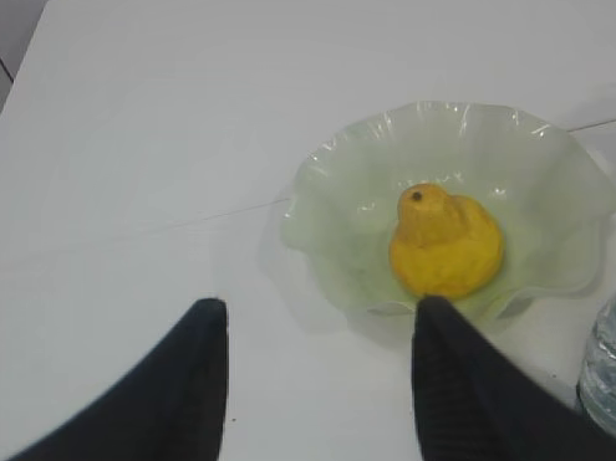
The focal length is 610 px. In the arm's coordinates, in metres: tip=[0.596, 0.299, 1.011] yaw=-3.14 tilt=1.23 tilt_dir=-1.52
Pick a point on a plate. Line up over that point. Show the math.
Plate: at (320, 182)
Going straight down, the gripper lands: below the image
Offset right in the image ~ -0.024 m
Offset up in the image ~ 0.285 m
Image right, in the arm's axes = (cos(yaw), sin(yaw)) = (cos(-3.14), sin(-3.14)) = (-1.000, -0.002)
Image up, in the arm's axes = (-sin(yaw), cos(yaw)) = (0.002, -1.000)
Move = offset right * image right + offset up * image up = -0.024 * (-1.000, -0.002) + 0.285 * (0.002, -1.000) = (0.025, -0.285) m
New position = tip + move = (0.596, 0.299) + (0.025, -0.285) = (0.621, 0.014) m
Length of the move = sqrt(0.025**2 + (-0.285)**2) = 0.286 m
Already lined up (within 0.02 m)? 0.286 >= 0.02, so no
